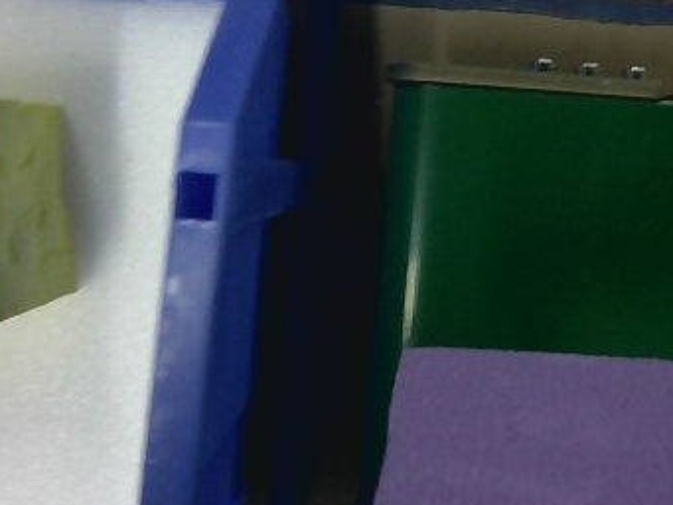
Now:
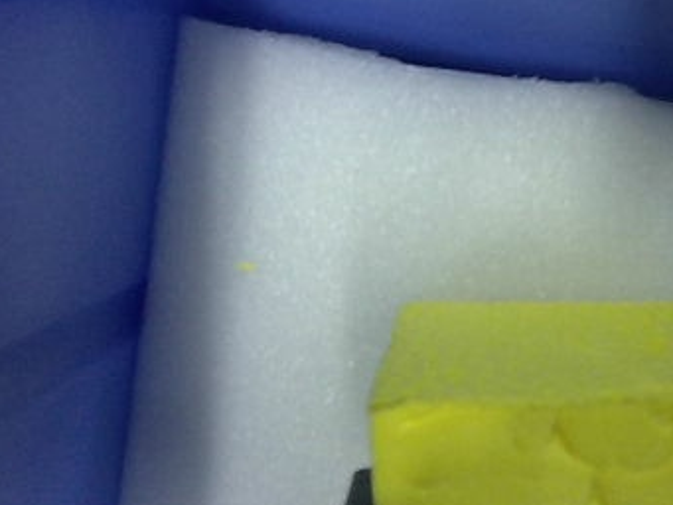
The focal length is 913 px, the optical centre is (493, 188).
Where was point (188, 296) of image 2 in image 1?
out of view
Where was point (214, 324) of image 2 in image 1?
out of view
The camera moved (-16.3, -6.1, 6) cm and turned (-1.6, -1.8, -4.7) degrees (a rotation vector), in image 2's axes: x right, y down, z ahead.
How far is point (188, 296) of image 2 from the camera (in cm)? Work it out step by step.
Match in image 1: out of view, so can't triangulate
Estimated depth ≈ 24.4 cm
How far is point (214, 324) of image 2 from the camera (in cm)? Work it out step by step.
Match in image 1: out of view, so can't triangulate
Estimated depth ≈ 24.4 cm
